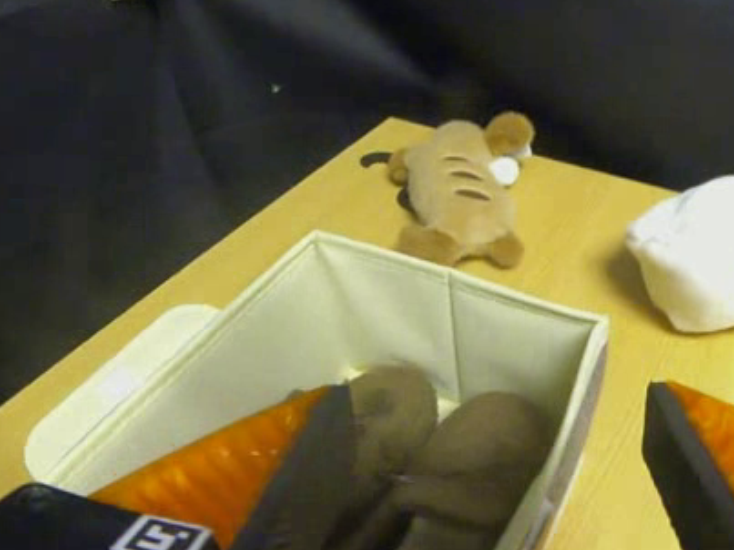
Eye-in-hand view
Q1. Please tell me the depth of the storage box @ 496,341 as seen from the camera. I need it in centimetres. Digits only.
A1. 34.0

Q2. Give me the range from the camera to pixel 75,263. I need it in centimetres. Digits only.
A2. 87.6

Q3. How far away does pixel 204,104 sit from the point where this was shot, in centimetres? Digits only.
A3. 94.6

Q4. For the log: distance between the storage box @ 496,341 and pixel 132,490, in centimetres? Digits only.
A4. 26.2

